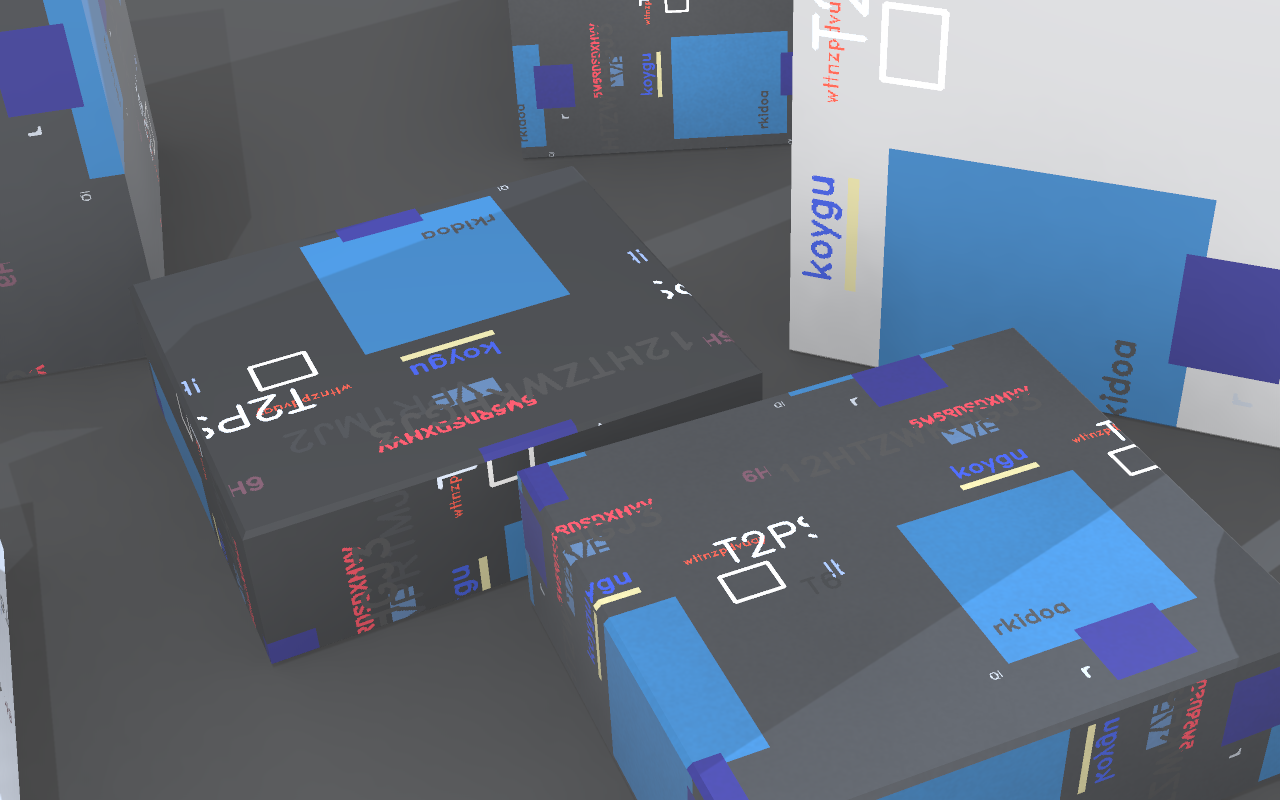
**Give me the depth of the box at (417, 393). (Unit: cm)**
27.6 centimeters

**Give me the depth of point (156, 541). (Unit: cm)**
29.1 centimeters

**Give me the depth of point (1003, 431). (Unit: cm)**
26.0 centimeters

**Give me the depth of point (768, 392). (Unit: cm)**
31.6 centimeters

**Give me the depth of point (1273, 594). (Unit: cm)**
23.1 centimeters

**Give me the depth of point (228, 437). (Unit: cm)**
26.9 centimeters

